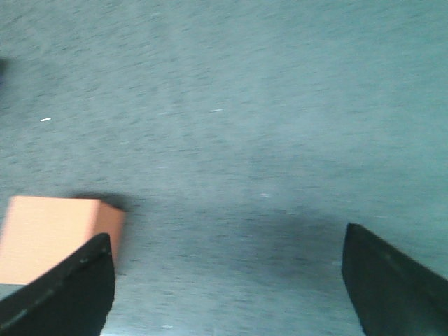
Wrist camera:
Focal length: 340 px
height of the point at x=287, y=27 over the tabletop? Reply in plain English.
It's 0.0 in up.
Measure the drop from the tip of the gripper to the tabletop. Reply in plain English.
The drop is 7.1 in.
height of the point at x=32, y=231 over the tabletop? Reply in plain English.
Its height is 2.4 in.
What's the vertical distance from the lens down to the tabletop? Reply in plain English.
The camera is at 11.8 in.
